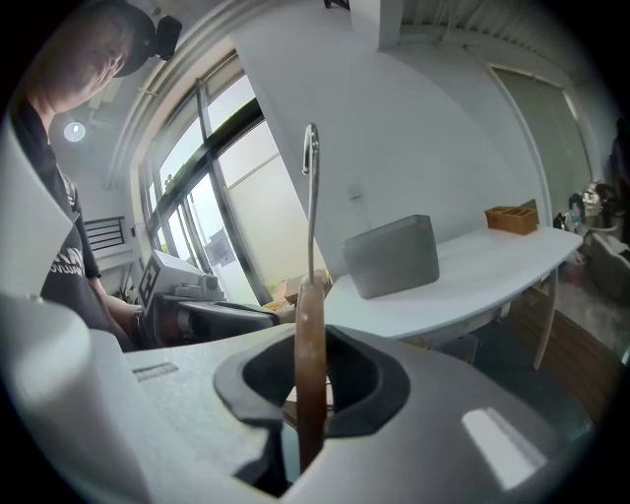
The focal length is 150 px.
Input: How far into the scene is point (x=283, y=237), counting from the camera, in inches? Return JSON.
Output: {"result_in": 60.6}
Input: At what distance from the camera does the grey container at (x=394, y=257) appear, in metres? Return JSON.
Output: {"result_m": 0.488}
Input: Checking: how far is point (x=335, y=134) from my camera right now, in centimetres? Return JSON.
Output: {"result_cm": 88.7}
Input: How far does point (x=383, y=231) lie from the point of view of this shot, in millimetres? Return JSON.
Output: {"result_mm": 701}
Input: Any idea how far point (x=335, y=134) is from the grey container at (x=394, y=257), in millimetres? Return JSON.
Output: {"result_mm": 939}
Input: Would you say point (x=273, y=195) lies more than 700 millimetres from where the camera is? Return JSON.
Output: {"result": true}
